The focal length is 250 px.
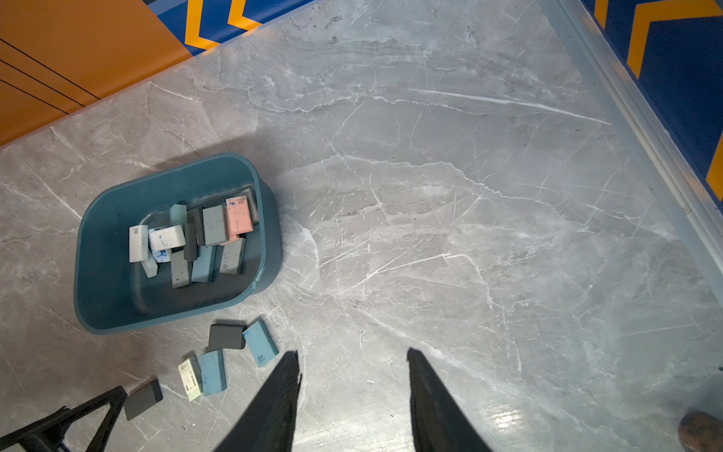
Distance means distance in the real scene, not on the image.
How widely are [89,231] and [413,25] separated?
502 mm

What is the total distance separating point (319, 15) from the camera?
0.398 m

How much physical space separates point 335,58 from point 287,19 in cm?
11.7

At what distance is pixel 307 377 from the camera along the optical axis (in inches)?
11.59

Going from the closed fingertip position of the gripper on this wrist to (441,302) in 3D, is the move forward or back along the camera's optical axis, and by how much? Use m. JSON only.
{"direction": "forward", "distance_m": 0.189}

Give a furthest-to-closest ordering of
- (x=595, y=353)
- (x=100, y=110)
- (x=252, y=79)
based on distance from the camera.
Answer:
1. (x=100, y=110)
2. (x=252, y=79)
3. (x=595, y=353)

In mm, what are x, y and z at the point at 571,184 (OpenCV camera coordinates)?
(245, -38, 284)

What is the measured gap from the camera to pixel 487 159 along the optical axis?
0.306 meters

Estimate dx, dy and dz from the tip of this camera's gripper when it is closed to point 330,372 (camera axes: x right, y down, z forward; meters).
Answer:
(-0.027, 0.112, 0.196)

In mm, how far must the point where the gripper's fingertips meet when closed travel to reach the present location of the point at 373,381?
220

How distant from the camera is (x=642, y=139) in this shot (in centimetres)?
28.8

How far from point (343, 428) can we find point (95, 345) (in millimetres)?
359

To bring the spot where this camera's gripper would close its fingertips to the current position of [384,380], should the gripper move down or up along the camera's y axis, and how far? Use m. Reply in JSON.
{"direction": "down", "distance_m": 0.114}

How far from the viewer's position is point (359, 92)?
0.357 meters

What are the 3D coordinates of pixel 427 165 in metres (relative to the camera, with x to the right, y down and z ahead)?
(0.093, -0.065, 0.318)

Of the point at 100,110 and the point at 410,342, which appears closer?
the point at 410,342

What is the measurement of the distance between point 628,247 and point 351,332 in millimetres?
304

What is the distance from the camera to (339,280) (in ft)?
1.017

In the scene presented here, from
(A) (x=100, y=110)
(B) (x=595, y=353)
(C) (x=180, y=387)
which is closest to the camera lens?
(B) (x=595, y=353)

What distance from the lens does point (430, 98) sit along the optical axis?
13.22 inches

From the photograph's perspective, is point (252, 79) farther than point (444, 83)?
Yes

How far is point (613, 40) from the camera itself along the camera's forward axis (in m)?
0.347

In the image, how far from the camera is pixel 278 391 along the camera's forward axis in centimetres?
7.3

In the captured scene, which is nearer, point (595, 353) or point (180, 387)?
point (595, 353)

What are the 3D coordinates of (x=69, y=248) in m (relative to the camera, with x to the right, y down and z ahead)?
(-0.444, 0.041, 0.395)

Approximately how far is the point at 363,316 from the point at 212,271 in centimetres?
20.7

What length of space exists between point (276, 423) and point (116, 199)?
393mm
